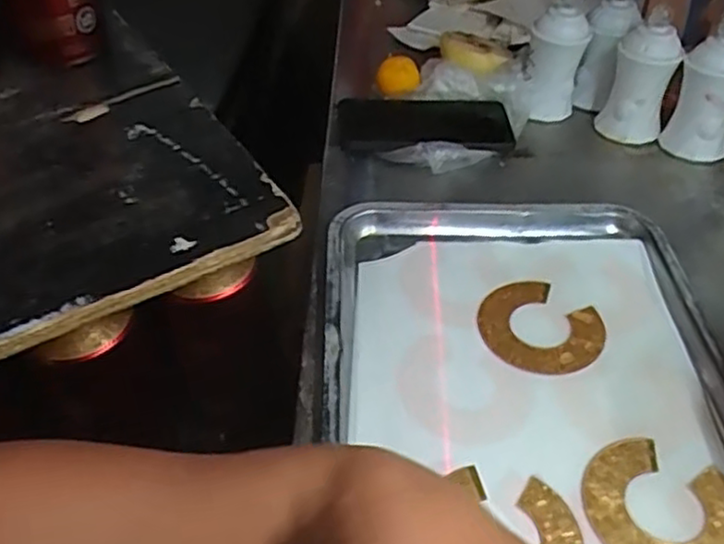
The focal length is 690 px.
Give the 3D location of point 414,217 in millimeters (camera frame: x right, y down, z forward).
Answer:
(42, -44, 556)

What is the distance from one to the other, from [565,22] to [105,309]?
1.606 ft

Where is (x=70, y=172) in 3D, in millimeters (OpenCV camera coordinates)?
(-222, -76, 510)

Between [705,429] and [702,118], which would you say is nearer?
[705,429]

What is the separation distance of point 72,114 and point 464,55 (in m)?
0.388

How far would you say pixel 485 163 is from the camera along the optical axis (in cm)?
63.1

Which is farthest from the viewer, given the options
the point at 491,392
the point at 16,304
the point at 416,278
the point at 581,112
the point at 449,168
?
the point at 581,112

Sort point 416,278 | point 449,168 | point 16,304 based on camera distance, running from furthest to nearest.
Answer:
point 449,168 → point 416,278 → point 16,304

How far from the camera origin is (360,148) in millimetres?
634

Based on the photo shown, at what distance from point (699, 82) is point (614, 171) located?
10.2cm

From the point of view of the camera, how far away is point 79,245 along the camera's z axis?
44.2cm

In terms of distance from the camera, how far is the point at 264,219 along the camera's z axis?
44.6cm

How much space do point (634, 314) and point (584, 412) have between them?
93 mm

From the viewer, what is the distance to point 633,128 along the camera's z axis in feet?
2.155

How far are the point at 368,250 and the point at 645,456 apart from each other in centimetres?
23.7

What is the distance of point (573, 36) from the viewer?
2.132ft

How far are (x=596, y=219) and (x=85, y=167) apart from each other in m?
0.401

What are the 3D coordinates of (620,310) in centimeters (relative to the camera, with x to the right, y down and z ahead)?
(18.1, 2.7, 49.5)

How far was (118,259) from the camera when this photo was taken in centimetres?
42.2

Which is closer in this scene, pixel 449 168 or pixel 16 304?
pixel 16 304

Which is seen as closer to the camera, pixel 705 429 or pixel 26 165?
pixel 705 429

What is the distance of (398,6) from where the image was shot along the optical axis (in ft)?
2.960

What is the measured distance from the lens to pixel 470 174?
621mm
